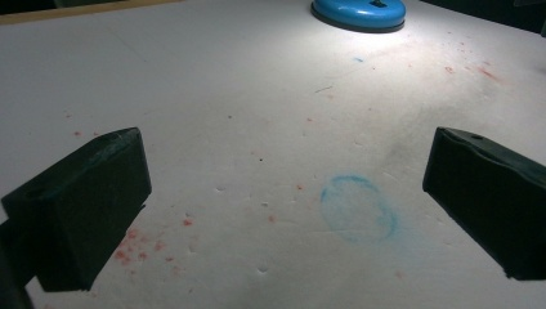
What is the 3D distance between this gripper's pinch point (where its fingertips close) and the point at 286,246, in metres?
0.07

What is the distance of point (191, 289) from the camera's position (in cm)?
12.8

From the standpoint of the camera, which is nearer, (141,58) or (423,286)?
(423,286)

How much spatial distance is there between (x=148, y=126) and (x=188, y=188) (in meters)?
0.07

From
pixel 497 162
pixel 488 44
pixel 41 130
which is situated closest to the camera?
pixel 497 162

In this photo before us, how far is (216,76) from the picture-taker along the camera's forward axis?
0.27 m

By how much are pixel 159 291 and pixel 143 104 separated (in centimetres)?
15.2

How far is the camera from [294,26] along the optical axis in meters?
0.38

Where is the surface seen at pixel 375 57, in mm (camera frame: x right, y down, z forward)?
(120, -115, 328)

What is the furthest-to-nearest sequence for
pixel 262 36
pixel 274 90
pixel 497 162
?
pixel 262 36, pixel 274 90, pixel 497 162

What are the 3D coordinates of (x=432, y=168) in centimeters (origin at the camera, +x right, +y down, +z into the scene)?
(4.6, 0.4, 8.1)

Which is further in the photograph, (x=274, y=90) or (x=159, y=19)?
(x=159, y=19)

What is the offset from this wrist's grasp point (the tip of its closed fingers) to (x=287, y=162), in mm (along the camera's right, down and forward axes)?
(5, 10, 84)

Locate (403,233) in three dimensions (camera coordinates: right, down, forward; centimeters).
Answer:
(7.5, 4.5, 15.9)

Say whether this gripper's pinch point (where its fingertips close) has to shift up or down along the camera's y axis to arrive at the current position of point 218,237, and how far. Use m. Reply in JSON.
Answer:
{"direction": "down", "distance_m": 0.048}

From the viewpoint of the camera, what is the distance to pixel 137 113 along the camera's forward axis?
0.21 meters

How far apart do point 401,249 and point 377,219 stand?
0.79 inches

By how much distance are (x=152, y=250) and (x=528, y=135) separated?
0.30m

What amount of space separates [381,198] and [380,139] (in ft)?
0.20

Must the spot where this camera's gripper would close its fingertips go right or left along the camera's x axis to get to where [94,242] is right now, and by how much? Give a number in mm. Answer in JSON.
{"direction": "left", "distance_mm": 43}

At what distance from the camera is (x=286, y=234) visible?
152 mm

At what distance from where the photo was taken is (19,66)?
248 millimetres

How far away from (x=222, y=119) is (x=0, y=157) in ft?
0.46

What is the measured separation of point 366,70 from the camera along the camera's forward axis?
30.2 cm

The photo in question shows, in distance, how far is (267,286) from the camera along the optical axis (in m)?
0.13

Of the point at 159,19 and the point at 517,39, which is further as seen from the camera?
the point at 517,39

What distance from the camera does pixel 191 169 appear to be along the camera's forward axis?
0.18m
